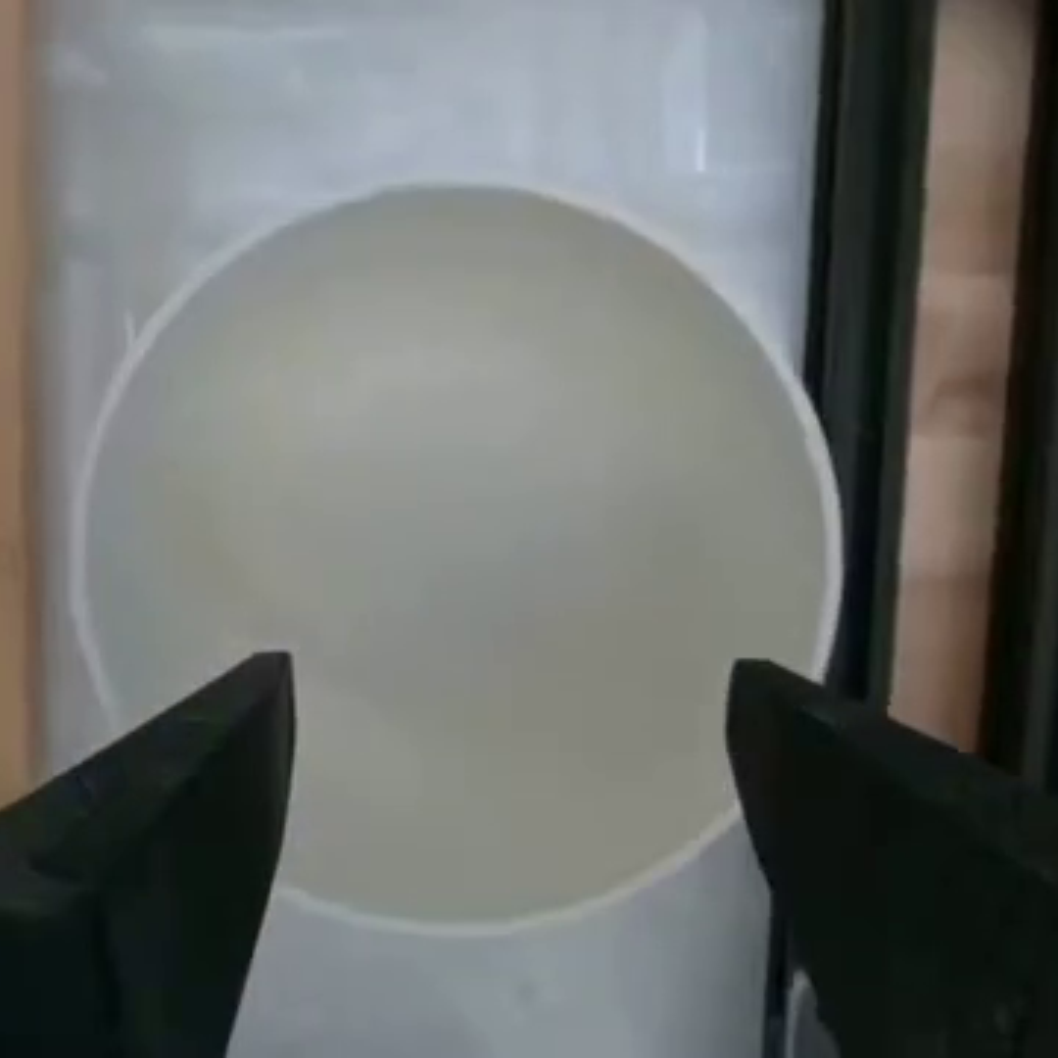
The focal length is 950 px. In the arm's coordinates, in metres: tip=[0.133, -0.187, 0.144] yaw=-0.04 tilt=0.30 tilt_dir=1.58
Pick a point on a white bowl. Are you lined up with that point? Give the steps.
White bowl: pixel (459, 480)
Spot straight below the gripper: (474, 563)
Gap right in the image ~ -0.005 m
Gap up in the image ~ 0.024 m
Image right, in the arm's axes = (cos(yaw), sin(yaw)) = (cos(-0.04), sin(-0.04)) = (0.999, -0.040)
Image up, in the arm's axes = (-sin(yaw), cos(yaw)) = (0.040, 0.999)
Move = gap right * image right + gap up * image up = -0.005 * (0.999, -0.040) + 0.024 * (0.040, 0.999) = (-0.004, 0.024) m
Target = tip + move = (0.133, -0.187) + (-0.004, 0.024) = (0.129, -0.163) m
Length of the move = sqrt((-0.004)**2 + 0.024**2) = 0.024 m
Lined up (within 0.02 m)? 0.024 >= 0.02, so no
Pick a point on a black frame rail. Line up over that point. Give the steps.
Black frame rail: pixel (1053, 530)
Spot straight below the gripper: (474, 563)
Gap right in the image ~ 0.147 m
Gap up in the image ~ 0.012 m
Image right, in the arm's axes = (cos(yaw), sin(yaw)) = (cos(-0.04), sin(-0.04)) = (0.999, -0.040)
Image up, in the arm's axes = (-sin(yaw), cos(yaw)) = (0.040, 0.999)
Move = gap right * image right + gap up * image up = 0.147 * (0.999, -0.040) + 0.012 * (0.040, 0.999) = (0.147, 0.006) m
Target = tip + move = (0.133, -0.187) + (0.147, 0.006) = (0.280, -0.181) m
Length of the move = sqrt(0.147**2 + 0.006**2) = 0.147 m
Lined up before the move (within 0.02 m)? 0.147 >= 0.02, so no
